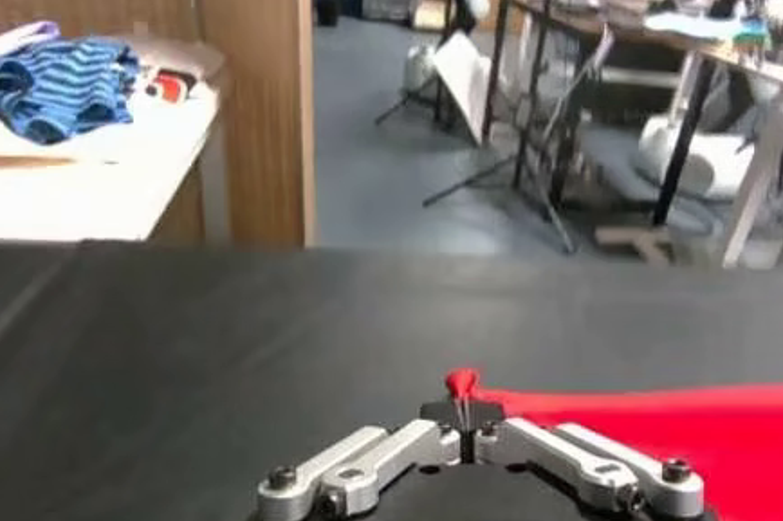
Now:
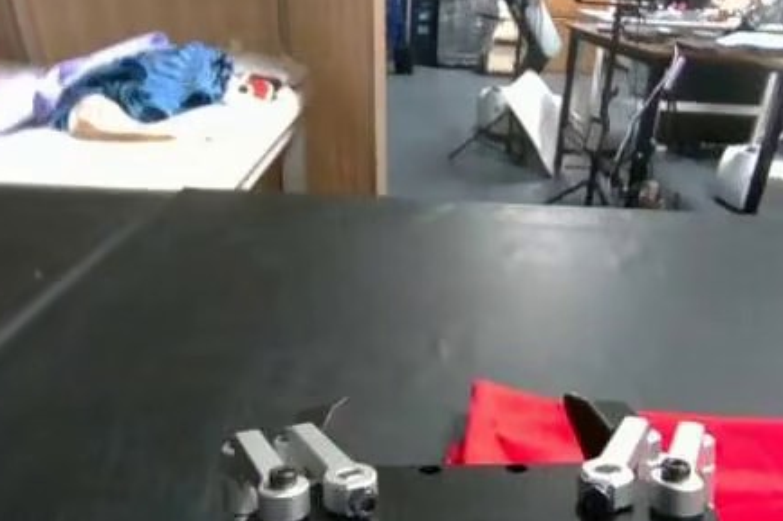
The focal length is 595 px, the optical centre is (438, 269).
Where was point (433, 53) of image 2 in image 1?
[358, 4]
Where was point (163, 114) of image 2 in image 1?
[55, 129]
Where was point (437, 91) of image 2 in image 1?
[362, 46]
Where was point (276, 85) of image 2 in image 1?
[189, 82]
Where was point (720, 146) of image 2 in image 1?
[642, 117]
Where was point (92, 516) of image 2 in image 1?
out of view
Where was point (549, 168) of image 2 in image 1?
[477, 137]
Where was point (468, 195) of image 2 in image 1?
[396, 167]
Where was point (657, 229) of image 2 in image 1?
[599, 286]
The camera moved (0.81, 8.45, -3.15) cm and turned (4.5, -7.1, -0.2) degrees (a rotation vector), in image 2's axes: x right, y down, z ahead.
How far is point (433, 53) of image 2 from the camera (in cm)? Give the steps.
In image 1: (358, 4)
Lens distortion: small
With the camera's turn undone = (358, 4) rotated by (-4.5, 7.1, 0.2) degrees = (434, 60)
Shift in y = 60 - 53 = 7 px, too small to triangulate
Depth ~ 605.8 cm
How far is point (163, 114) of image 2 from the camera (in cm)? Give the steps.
In image 1: (55, 129)
Lens distortion: small
With the camera's turn undone = (55, 129) rotated by (-4.5, 7.1, 0.2) degrees = (157, 184)
Shift in y = 184 - 114 = 70 px
Pixels from centre = 184 - 269 = -85 px
Depth = (focal length * move down - pixels from centre * move ahead) / shift = (595 * 8.45 - (-85) * (-3.15)) / 70 = (5027.75 - 267.75) / 70 = 4760 / 70 = 68.0 cm
